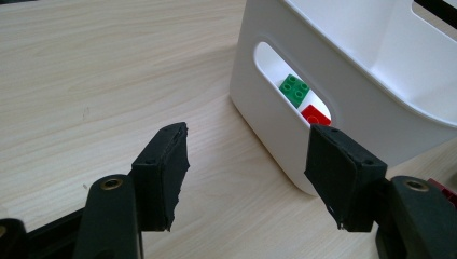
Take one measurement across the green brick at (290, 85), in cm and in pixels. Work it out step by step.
Actual size ≈ 3.3 cm
Opposite edges: (284, 79), (303, 98)
Size in pixels = sqrt((303 - 284)^2 + (98 - 79)^2) = 27 px
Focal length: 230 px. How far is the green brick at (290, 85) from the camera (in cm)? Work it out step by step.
Distance from the camera = focal length * actual size / size in pixels = 230 * 3.3 / 27 = 28.1 cm
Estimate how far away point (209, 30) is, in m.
0.35
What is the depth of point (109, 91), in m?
0.27
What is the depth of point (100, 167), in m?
0.22
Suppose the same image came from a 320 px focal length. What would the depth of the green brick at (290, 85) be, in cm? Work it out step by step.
Distance from the camera = focal length * actual size / size in pixels = 320 * 3.3 / 27 = 39.1 cm
